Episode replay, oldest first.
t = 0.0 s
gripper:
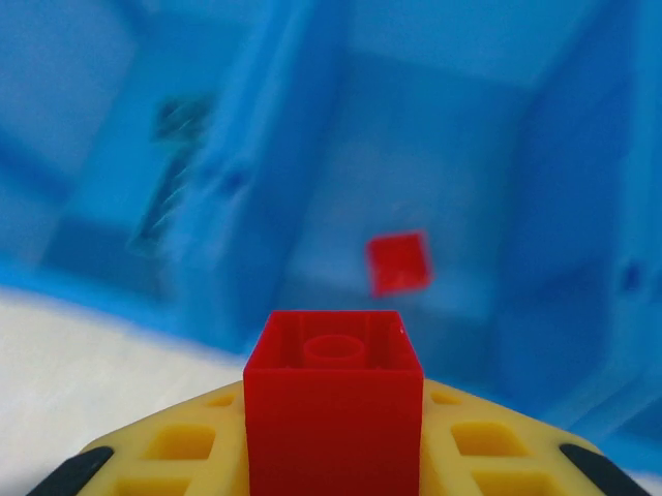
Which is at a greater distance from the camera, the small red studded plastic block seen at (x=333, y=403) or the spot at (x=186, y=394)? spot at (x=186, y=394)
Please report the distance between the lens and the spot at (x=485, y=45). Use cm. 25.2
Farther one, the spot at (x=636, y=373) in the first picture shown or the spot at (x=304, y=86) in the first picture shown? spot at (x=304, y=86) in the first picture shown
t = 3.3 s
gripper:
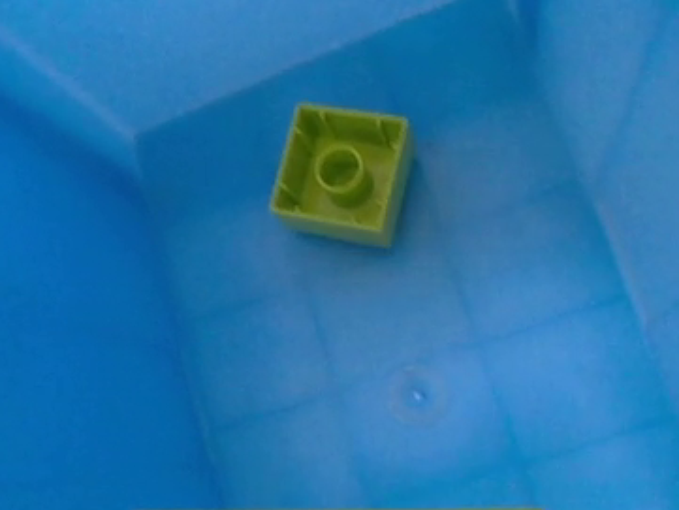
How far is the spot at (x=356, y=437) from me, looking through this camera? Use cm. 20.7
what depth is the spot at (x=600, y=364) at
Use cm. 19.8
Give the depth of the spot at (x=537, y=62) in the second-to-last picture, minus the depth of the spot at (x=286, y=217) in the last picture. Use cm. 4.6
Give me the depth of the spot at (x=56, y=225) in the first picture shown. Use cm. 25.7
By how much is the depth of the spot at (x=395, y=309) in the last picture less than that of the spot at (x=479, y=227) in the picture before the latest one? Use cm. 4.1
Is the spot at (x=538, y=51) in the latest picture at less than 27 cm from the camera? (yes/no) yes
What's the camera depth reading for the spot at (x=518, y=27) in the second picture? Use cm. 22.1
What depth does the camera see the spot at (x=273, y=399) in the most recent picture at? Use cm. 21.4
